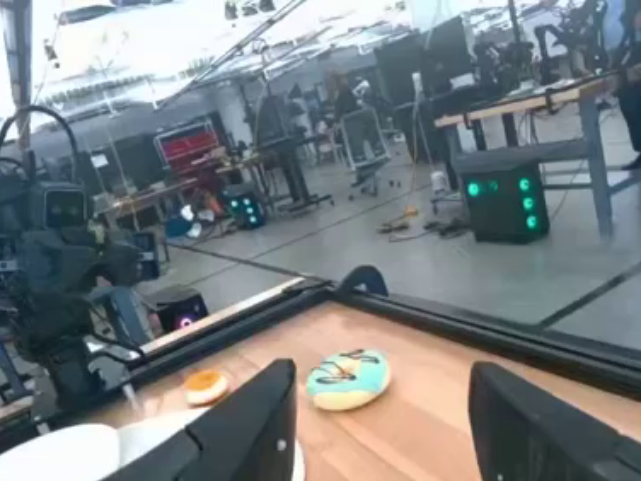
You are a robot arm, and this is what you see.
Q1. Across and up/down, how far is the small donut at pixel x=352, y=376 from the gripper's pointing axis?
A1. Right: 7 mm and down: 190 mm.

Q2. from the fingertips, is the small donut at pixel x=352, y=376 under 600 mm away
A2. Yes.

